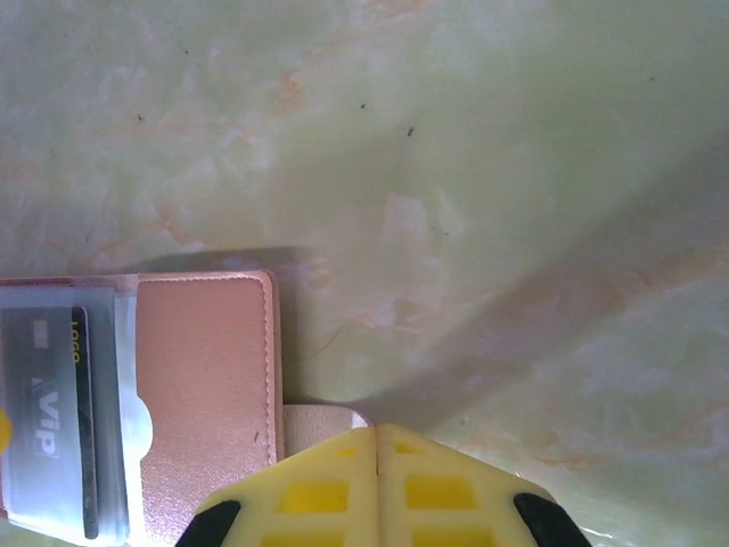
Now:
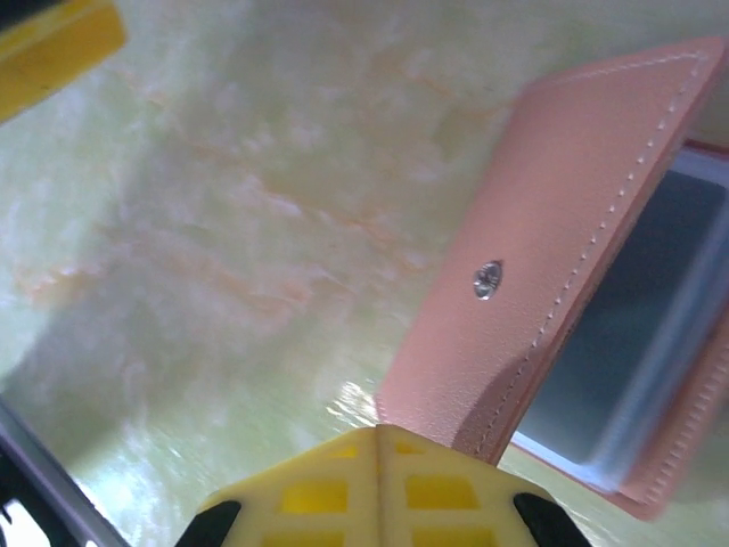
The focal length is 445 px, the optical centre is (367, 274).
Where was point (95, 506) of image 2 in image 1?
out of view
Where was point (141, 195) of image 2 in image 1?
out of view
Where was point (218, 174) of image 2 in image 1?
out of view
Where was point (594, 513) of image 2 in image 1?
out of view
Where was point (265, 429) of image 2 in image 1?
out of view
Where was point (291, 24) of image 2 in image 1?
out of view
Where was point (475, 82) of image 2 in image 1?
[79, 236]
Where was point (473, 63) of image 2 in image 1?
[74, 221]
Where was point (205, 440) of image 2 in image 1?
out of view
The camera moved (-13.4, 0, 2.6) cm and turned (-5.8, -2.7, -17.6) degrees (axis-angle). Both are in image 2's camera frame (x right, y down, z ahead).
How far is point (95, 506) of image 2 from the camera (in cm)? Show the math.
Match in image 1: out of view, so can't triangulate
Estimated depth ≈ 24.0 cm
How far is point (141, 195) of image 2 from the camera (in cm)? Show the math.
Match in image 1: out of view, so can't triangulate
Estimated depth ≈ 22.8 cm
